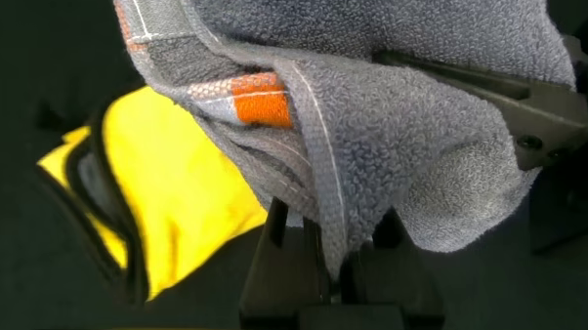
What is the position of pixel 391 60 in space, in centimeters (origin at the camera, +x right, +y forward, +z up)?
(3.6, 11.6, 3.9)

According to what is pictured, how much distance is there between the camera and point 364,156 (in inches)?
2.99

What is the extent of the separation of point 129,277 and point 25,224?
0.364 ft

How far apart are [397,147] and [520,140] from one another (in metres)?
0.062

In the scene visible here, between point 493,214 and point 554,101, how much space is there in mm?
47

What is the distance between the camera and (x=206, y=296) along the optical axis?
11.43 inches

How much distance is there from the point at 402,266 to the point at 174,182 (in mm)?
205

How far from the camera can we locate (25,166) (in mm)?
256

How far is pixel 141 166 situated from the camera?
23.7 centimetres

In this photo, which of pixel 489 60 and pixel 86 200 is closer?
pixel 489 60

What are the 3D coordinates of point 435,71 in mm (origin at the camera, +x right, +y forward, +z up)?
(52, 115, 34)

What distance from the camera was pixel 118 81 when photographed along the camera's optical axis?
0.277 metres

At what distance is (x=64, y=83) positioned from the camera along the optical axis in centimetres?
26.7

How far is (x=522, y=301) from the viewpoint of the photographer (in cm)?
38.7

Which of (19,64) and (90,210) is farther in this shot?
(19,64)

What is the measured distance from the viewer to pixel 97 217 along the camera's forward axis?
220 mm

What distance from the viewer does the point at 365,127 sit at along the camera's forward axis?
78 mm

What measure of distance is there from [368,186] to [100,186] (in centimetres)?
21.1

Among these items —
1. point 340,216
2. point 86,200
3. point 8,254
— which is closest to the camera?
point 340,216

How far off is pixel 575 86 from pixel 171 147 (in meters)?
0.239

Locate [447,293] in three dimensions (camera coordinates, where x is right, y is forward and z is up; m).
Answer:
(0.176, 0.360, -0.147)

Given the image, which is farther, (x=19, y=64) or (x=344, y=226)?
(x=19, y=64)

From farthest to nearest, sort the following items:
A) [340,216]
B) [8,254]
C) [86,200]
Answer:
[8,254] > [86,200] > [340,216]
